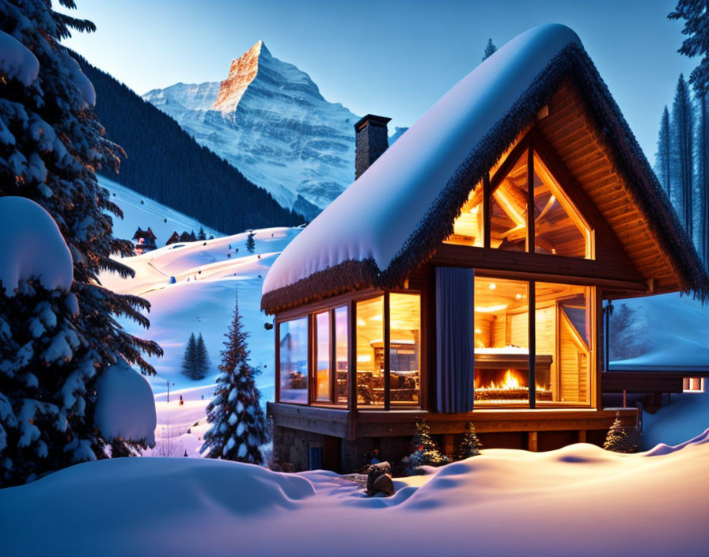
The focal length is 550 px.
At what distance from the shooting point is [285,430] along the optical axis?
504 inches

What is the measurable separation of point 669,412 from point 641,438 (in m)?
2.08

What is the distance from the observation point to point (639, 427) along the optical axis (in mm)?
11234

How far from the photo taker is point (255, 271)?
69750mm

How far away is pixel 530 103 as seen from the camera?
8578 mm

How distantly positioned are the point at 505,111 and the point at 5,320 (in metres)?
7.24

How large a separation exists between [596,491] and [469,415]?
5006mm

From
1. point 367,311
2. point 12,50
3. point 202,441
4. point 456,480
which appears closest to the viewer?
point 456,480

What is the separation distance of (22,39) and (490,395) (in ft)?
30.5

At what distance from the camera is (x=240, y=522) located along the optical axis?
14.7 feet

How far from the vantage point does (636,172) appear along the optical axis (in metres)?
9.61

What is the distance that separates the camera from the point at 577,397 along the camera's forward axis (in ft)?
37.8

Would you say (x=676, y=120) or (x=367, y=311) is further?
(x=676, y=120)

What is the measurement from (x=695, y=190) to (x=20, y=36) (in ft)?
168

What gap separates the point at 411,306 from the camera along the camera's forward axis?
1196cm

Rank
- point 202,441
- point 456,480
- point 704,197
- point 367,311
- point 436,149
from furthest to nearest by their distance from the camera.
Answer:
point 704,197 > point 202,441 > point 367,311 > point 436,149 > point 456,480

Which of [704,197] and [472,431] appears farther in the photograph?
[704,197]

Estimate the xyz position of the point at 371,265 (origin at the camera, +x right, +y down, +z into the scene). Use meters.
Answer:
(0.24, -0.18, 7.64)

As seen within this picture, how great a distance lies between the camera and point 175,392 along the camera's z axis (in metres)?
41.5

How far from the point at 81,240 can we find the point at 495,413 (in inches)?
273

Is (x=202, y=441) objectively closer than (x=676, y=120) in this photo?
Yes

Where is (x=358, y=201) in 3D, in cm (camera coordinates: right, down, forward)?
(8, -136, 967)

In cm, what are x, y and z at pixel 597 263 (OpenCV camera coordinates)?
(479, -29, 1077)
